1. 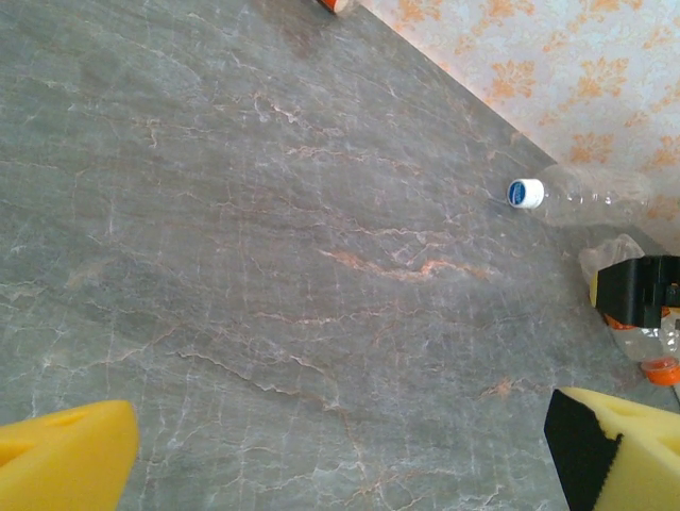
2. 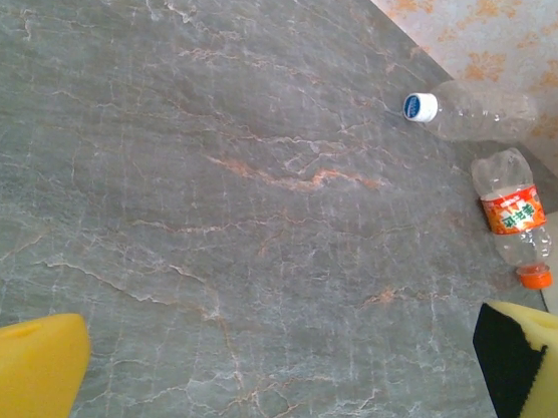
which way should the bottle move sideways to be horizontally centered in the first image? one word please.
left
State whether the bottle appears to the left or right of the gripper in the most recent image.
right
